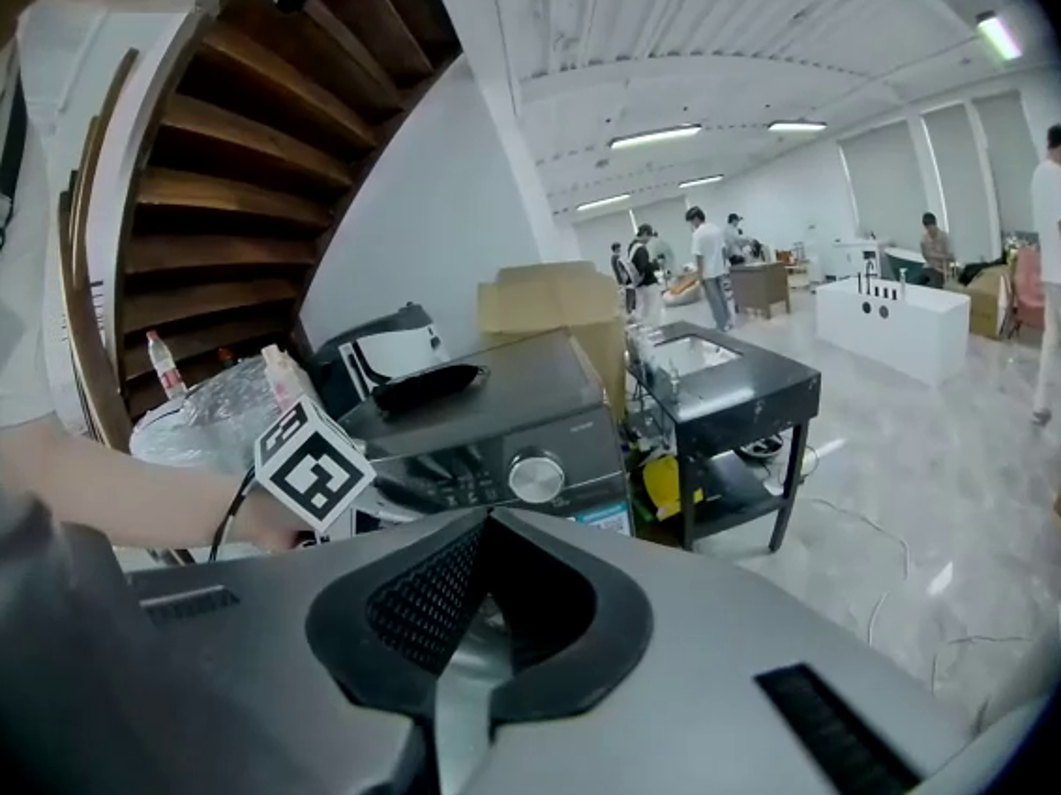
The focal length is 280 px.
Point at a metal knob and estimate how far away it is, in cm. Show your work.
Pixel: (537, 477)
Edge pixels: (508, 479), (563, 479)
Size in the image = 563 - 508 = 55 px
Actual size: about 6.2 cm
Depth = focal length * actual size / size in the image = 280 * 6.2 / 55 = 31.6 cm
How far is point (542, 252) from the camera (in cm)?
161.9
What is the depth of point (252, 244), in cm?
112.2
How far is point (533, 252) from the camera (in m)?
1.595
